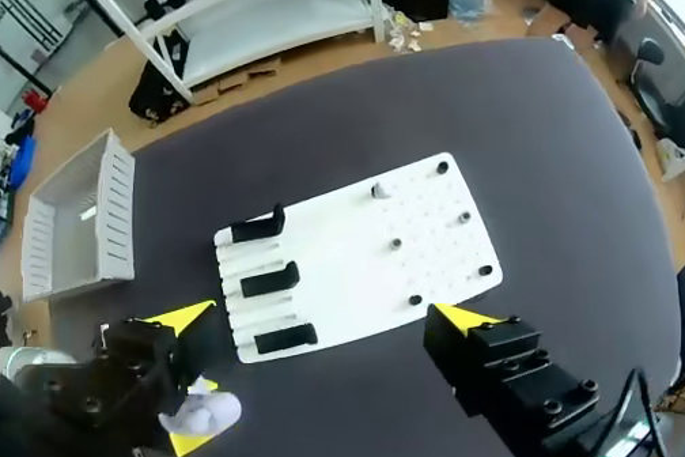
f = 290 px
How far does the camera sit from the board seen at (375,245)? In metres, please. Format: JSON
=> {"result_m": 0.295}
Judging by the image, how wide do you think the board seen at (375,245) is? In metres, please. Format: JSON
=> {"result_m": 0.161}
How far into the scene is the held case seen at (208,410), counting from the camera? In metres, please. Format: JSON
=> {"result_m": 0.117}
